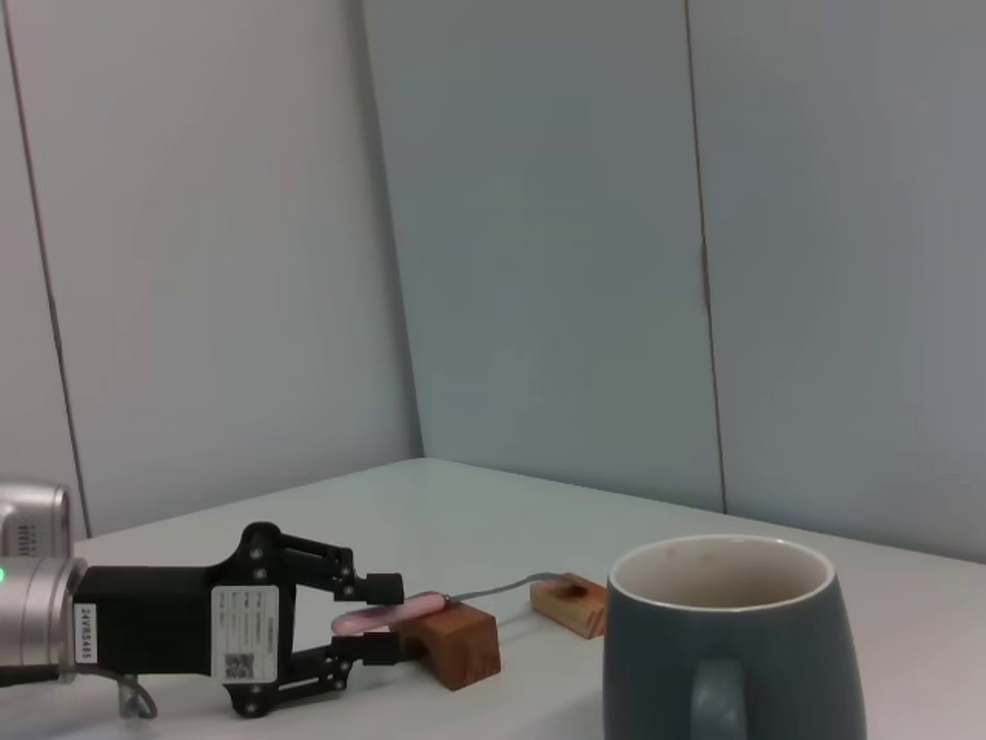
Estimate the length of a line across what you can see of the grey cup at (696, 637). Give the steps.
Physical span ≈ 8.1 cm
Endpoints: (604, 637), (852, 637)
Apparent span = 852 − 604 = 248 px
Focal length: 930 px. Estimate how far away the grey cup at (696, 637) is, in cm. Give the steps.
Depth = focal length × physical span ÷ apparent span = 930 × 8.1 ÷ 248 = 30.4 cm
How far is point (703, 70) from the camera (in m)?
0.639
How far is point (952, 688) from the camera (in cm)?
40.5
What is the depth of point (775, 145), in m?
0.603
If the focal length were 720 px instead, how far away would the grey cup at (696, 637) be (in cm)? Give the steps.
Depth = focal length × physical span ÷ apparent span = 720 × 8.1 ÷ 248 = 23.5 cm
